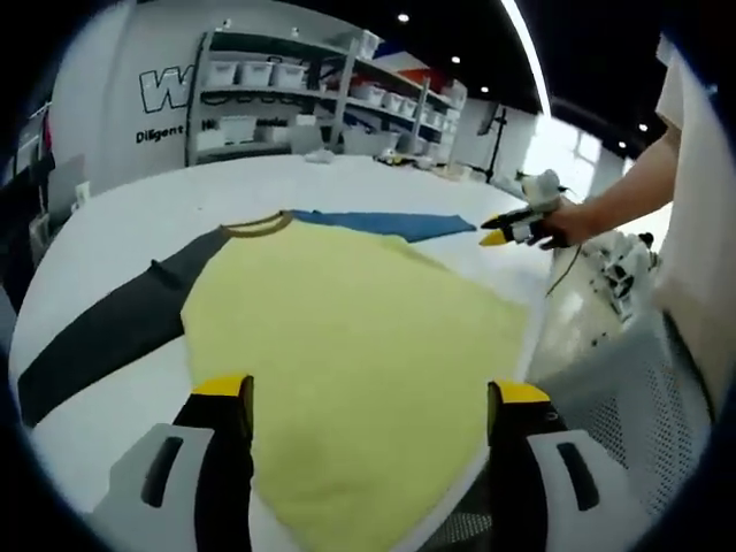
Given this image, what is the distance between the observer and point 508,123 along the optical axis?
4342 mm

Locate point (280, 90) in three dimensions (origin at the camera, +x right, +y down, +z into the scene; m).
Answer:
(-0.824, -1.646, 1.594)

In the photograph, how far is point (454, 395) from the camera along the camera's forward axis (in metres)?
0.189

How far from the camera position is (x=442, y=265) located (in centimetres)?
37.2

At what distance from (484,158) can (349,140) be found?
4240 mm

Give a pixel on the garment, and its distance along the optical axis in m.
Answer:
(346,332), 0.229 m

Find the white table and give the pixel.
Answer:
[138,213]

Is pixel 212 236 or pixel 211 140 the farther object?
pixel 211 140

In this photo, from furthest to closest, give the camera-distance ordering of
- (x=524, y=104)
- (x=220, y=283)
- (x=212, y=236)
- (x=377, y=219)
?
(x=524, y=104) → (x=377, y=219) → (x=212, y=236) → (x=220, y=283)

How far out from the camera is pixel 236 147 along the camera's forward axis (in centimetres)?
166.4

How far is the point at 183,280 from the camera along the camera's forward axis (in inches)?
9.01

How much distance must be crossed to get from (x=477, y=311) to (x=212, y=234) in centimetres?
40.8

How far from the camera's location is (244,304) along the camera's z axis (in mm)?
228

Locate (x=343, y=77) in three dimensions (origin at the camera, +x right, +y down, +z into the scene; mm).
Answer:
(-307, -2062, 1918)

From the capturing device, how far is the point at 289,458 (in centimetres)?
12.2

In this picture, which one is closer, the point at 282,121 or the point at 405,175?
the point at 405,175

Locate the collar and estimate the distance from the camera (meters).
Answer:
(259,227), 0.367 meters

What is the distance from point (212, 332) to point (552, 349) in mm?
1948

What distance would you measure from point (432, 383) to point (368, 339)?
0.073m

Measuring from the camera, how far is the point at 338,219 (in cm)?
44.9
